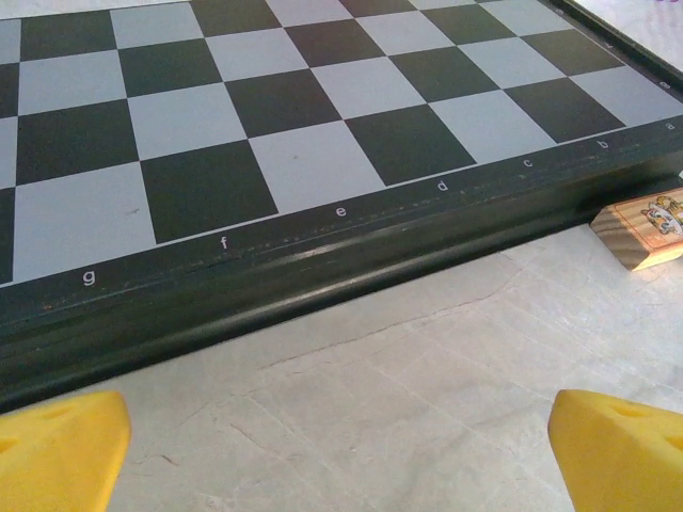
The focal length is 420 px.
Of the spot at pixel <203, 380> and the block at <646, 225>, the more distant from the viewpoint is the block at <646, 225>.
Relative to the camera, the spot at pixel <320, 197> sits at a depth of 145 mm.
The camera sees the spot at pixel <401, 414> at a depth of 144 mm.
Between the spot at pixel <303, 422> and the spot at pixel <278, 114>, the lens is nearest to the spot at pixel <303, 422>.
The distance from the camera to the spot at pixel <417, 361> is 156 mm.
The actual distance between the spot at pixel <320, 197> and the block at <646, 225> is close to 148 mm.
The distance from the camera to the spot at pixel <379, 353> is 157 mm.
